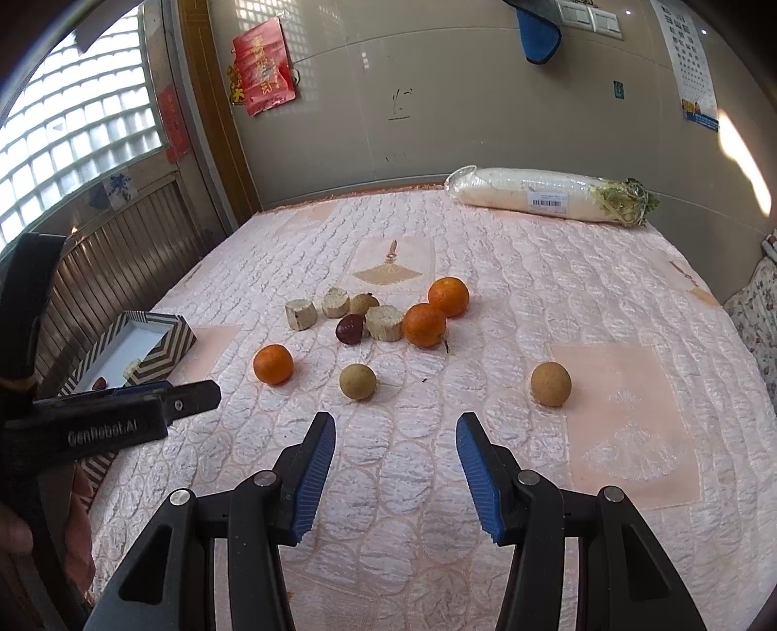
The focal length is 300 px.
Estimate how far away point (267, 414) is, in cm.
20.6
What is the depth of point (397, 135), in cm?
60.0
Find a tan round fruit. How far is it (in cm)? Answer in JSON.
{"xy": [551, 382], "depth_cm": 16.1}
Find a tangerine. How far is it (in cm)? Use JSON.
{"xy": [273, 364], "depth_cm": 21.4}
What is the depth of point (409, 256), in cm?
33.9
